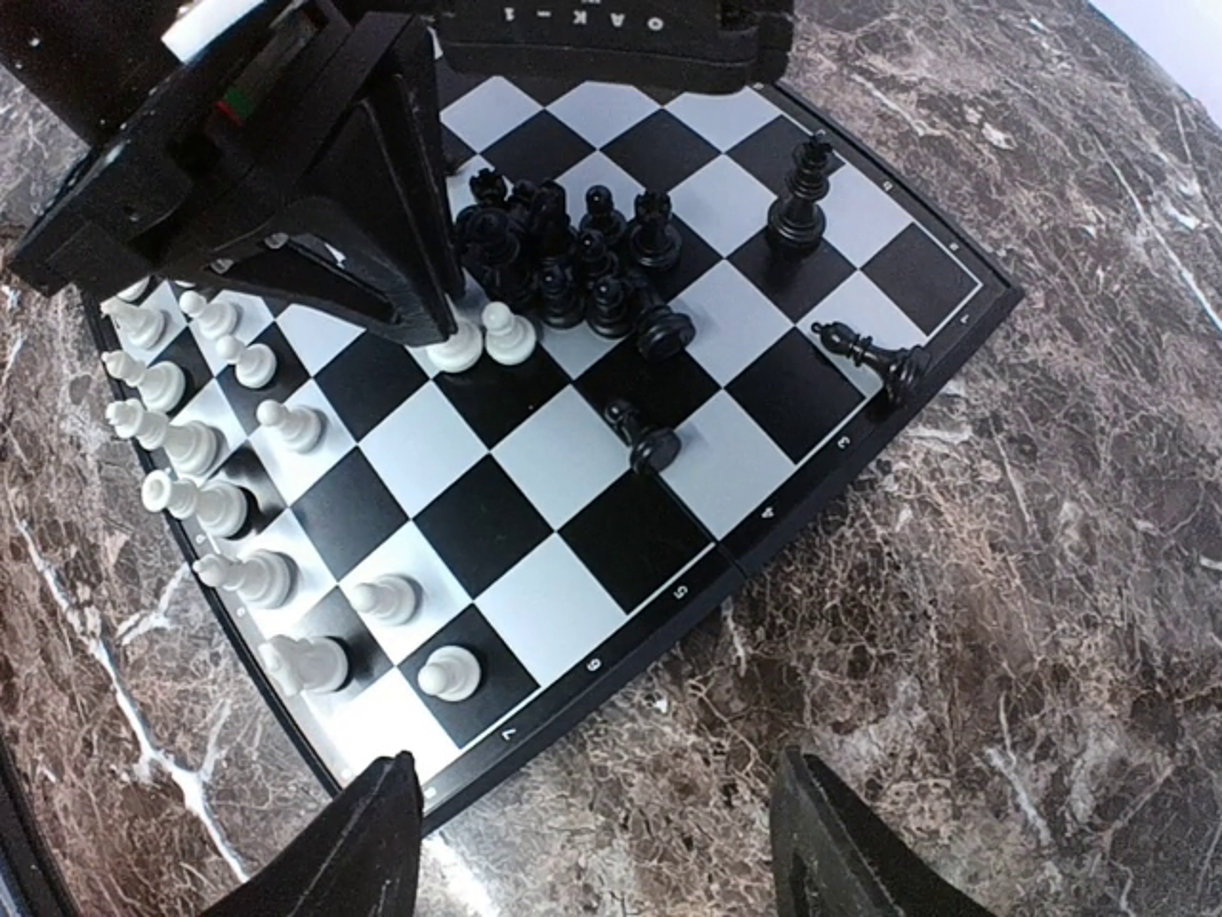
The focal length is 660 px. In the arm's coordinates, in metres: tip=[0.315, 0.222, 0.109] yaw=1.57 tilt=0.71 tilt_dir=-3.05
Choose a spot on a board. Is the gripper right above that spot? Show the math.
Board: pixel (482, 486)
Where the gripper would land: (624, 713)
Offset right in the picture ≈ -0.040 m
Offset up in the picture ≈ 0.068 m
Picture right, in the arm's axes = (cos(yaw), sin(yaw)) = (cos(1.57), sin(1.57)) = (0.001, 1.000)
Picture up, in the arm's axes = (-sin(yaw), cos(yaw)) = (-1.000, 0.001)
Move = offset right · picture right + offset up · picture up = -0.040 · (0.001, 1.000) + 0.068 · (-1.000, 0.001) = (-0.068, -0.040) m
New position = tip + move = (0.315, 0.222) + (-0.068, -0.040) = (0.247, 0.182) m
Distance to move = √((-0.068)² + (-0.040)²) = 0.079 m
Lined up (within 0.02 m)? 0.079 ≥ 0.02, so no
